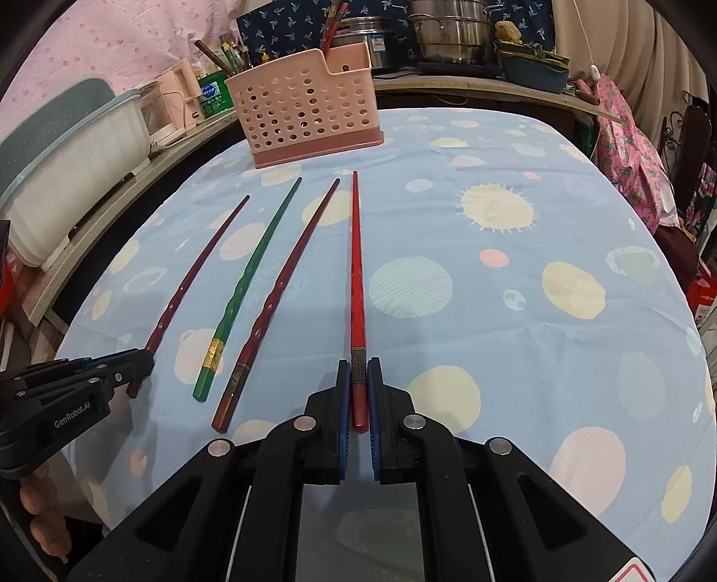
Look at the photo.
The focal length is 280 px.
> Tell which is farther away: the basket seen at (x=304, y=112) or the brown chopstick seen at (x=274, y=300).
The basket.
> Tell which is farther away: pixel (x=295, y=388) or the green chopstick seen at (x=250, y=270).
The green chopstick seen at (x=250, y=270).
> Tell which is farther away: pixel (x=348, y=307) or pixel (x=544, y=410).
Pixel (x=348, y=307).
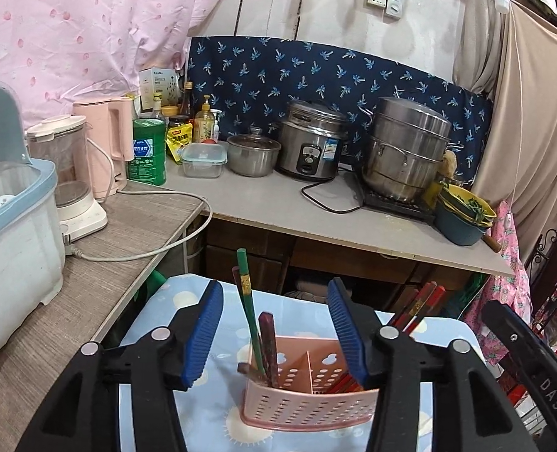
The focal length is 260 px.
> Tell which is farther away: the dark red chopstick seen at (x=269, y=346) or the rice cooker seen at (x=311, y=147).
The rice cooker.
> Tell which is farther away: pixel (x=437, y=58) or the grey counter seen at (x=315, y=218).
Pixel (x=437, y=58).
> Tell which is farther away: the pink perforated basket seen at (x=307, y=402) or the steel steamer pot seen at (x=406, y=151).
The steel steamer pot.
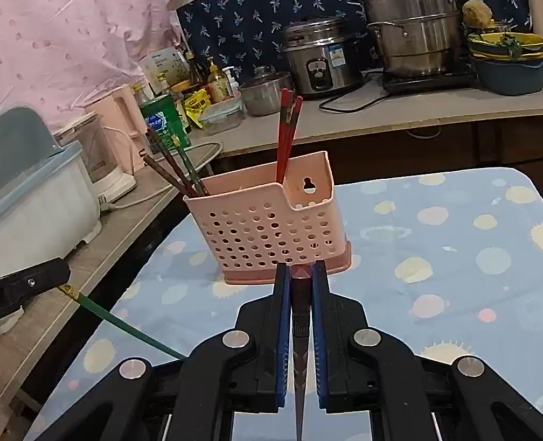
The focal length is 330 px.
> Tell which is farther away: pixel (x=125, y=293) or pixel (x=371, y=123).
Pixel (x=371, y=123).
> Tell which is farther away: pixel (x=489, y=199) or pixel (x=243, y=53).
Pixel (x=243, y=53).
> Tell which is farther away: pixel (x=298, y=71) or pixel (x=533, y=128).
Pixel (x=298, y=71).
